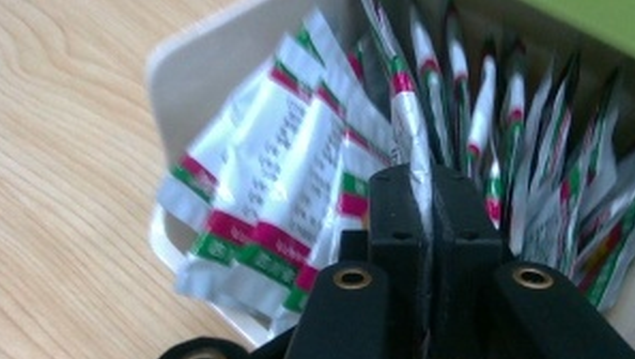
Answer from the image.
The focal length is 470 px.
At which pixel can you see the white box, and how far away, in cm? (174,69), 13.3cm
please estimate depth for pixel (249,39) roughly 14.6cm
